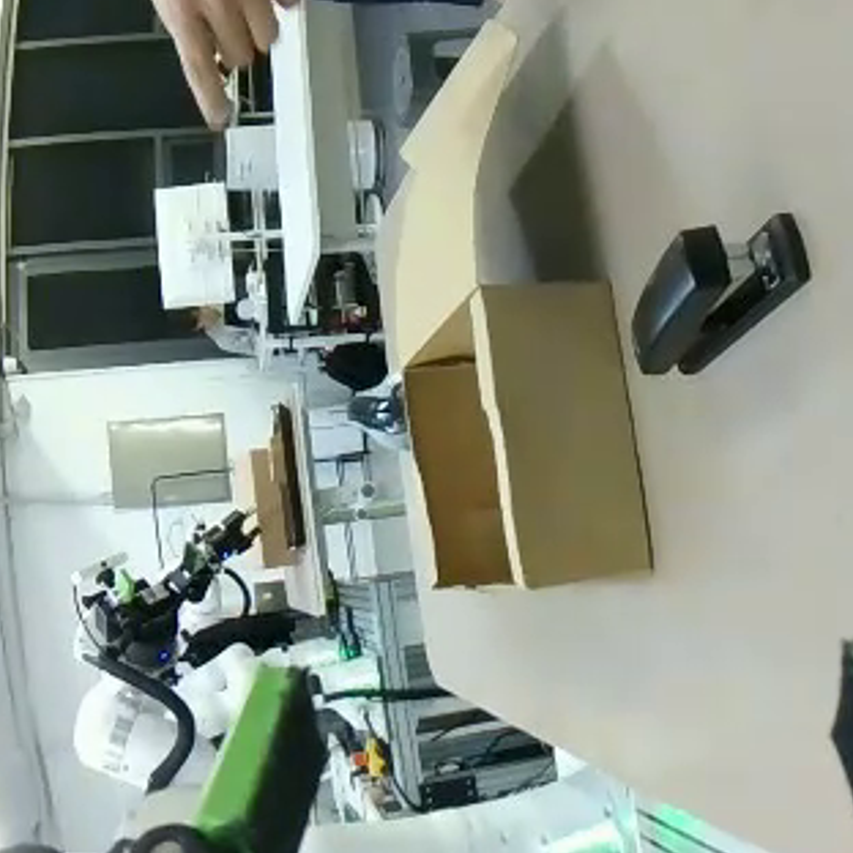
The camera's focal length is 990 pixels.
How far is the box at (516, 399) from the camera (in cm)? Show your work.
True size ~ 17.5 cm
Edges: (499, 289), (545, 586)
Apparent size = sqrt((545 - 499)**2 + (586 - 289)**2) = 301 px
Distance from the camera = focal length * true size / apparent size = 990 * 17.5 / 301 = 57.6 cm
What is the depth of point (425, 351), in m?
0.738
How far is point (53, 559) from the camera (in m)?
5.746
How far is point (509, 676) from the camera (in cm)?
88.7
